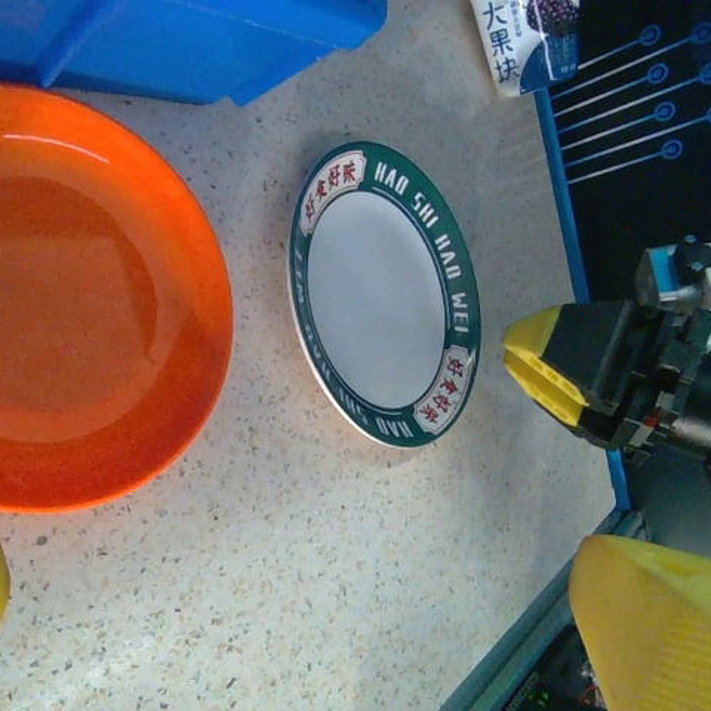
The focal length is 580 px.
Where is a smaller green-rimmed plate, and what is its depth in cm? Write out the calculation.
Pixel: (382, 280)
Edges: (365, 142), (403, 447)
Size in the image = √((403 − 365)² + (447 − 142)²) = 307 px
True size ≈ 17.7 cm
Distance = focal length × true size ÷ size in the image = 580 × 17.7 ÷ 307 = 33.4 cm
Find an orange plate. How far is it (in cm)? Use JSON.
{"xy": [17, 282], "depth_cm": 20.9}
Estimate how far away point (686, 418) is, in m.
0.305
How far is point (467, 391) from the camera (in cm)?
37.8
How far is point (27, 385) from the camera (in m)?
0.207
